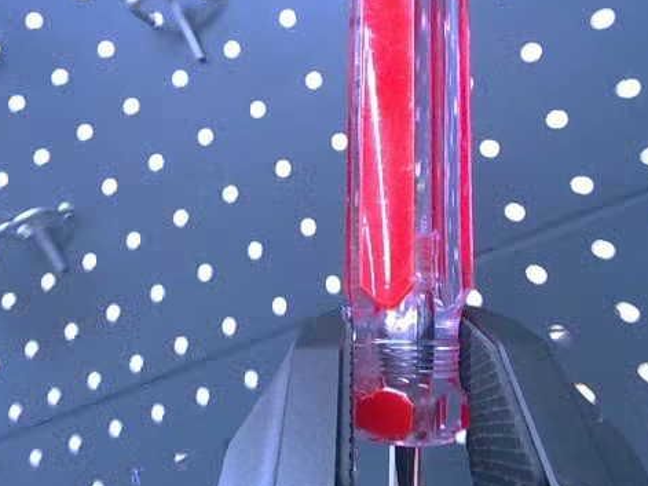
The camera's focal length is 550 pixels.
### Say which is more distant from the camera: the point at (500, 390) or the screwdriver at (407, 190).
The screwdriver at (407, 190)

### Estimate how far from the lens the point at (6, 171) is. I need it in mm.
231 mm

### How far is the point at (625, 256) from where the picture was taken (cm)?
16.3 cm

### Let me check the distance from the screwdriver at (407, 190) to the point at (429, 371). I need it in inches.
1.2 in

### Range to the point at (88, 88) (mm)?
219 mm

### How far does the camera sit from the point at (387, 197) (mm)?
96 mm

